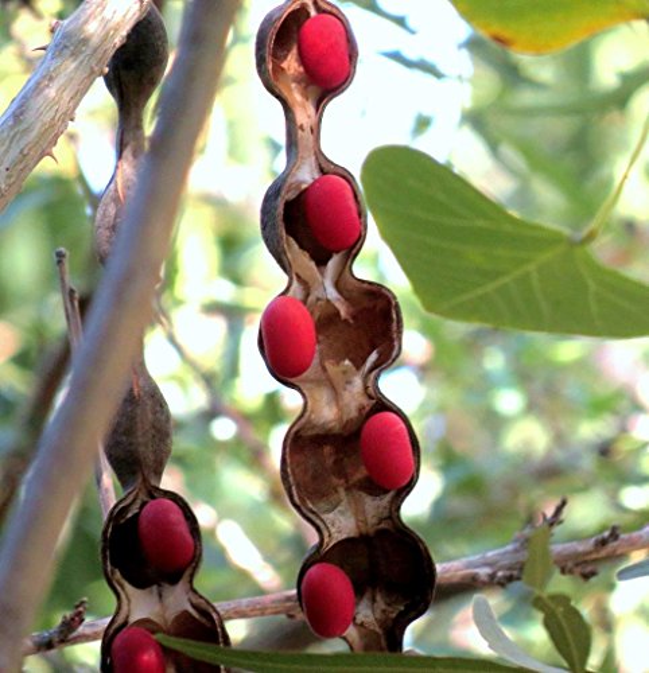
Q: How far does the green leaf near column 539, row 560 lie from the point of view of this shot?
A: 36.4 cm
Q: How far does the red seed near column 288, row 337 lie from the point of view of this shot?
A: 35.6 cm
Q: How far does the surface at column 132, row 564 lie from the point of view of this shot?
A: 35.4 cm
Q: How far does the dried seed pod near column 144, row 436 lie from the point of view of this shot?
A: 36.0 cm
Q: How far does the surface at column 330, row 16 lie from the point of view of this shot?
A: 38.5 cm
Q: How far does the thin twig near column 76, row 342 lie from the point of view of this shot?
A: 38.8 cm
